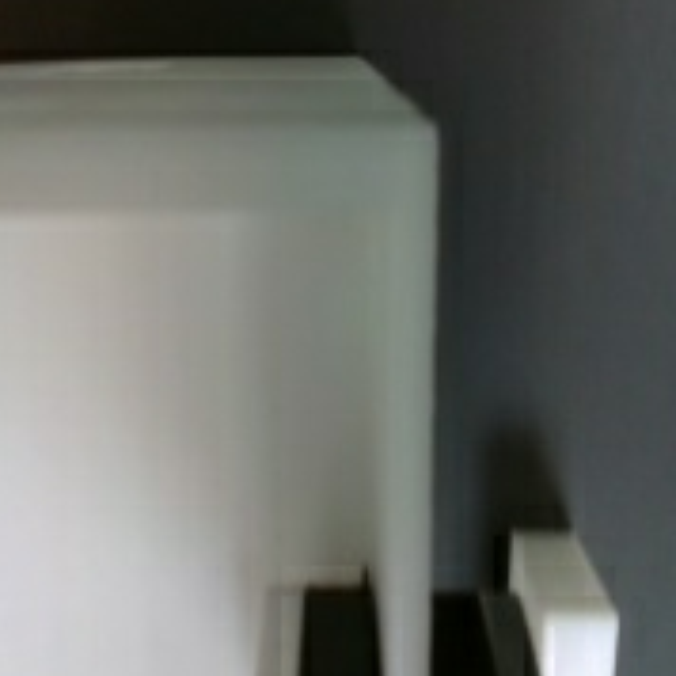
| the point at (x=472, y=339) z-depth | 18.4 cm. |
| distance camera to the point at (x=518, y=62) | 17.4 cm. |
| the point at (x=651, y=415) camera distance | 19.2 cm. |
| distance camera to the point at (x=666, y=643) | 20.5 cm. |
